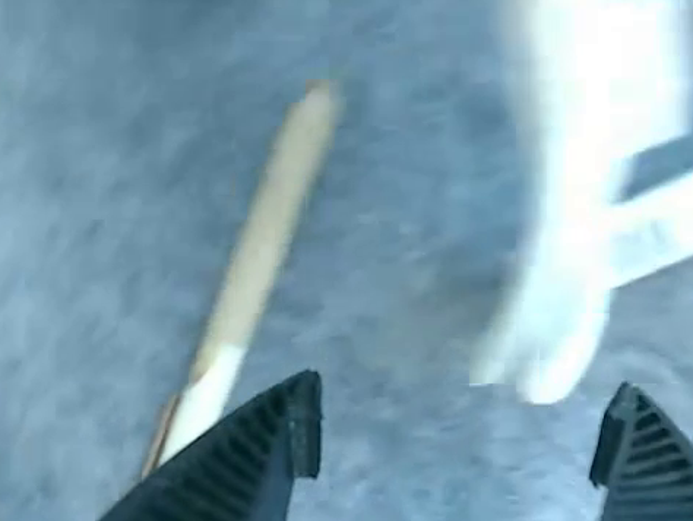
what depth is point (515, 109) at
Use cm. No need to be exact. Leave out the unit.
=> 15
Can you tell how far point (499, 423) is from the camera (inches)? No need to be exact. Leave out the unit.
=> 6
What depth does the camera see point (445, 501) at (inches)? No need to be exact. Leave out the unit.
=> 7
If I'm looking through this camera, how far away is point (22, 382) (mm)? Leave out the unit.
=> 176
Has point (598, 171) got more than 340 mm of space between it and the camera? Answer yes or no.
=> no
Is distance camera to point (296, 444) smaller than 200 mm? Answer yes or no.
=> yes
